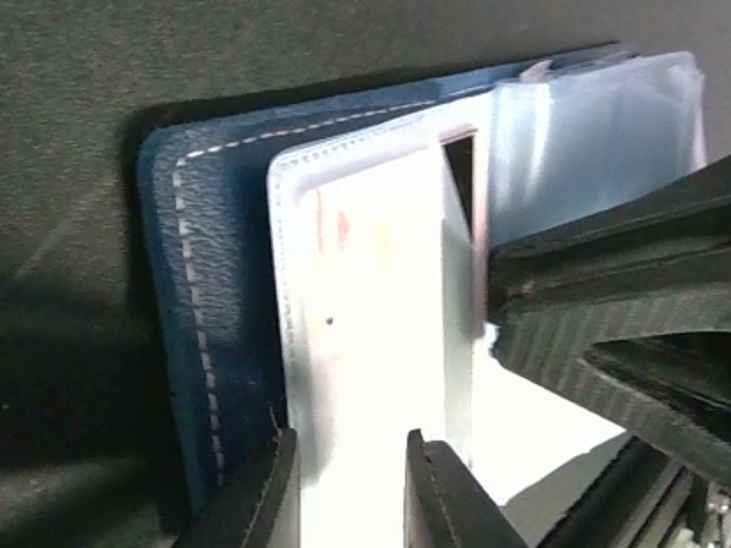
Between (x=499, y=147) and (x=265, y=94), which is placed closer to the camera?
(x=265, y=94)

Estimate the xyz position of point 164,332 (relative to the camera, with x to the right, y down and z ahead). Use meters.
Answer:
(-0.025, 0.007, 0.086)

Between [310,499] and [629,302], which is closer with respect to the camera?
[310,499]

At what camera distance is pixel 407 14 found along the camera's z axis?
11.2 cm

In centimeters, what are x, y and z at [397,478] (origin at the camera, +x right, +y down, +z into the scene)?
(0.5, 3.4, 11.7)

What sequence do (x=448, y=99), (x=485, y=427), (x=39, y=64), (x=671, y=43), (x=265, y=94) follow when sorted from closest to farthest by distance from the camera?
(x=39, y=64), (x=265, y=94), (x=448, y=99), (x=485, y=427), (x=671, y=43)

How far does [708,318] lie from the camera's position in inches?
4.66

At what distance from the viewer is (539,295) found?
0.13 m

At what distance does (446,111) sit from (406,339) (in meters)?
0.04

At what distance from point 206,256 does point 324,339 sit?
0.02m

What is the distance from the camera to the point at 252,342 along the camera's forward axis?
92 millimetres

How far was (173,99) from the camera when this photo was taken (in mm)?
81

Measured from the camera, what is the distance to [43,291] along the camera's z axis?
73mm

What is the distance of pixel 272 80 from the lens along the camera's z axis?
92 mm

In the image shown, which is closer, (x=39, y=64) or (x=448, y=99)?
(x=39, y=64)

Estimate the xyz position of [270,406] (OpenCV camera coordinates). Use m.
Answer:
(-0.013, 0.018, 0.095)

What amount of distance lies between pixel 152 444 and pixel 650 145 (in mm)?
125

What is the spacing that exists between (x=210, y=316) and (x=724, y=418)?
10.6cm

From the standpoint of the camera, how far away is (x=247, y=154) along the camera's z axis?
86 mm

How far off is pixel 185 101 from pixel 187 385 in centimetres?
3.5

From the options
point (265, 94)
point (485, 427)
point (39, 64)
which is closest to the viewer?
point (39, 64)

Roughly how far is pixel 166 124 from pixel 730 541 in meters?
0.54

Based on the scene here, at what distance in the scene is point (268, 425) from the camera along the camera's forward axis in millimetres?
96
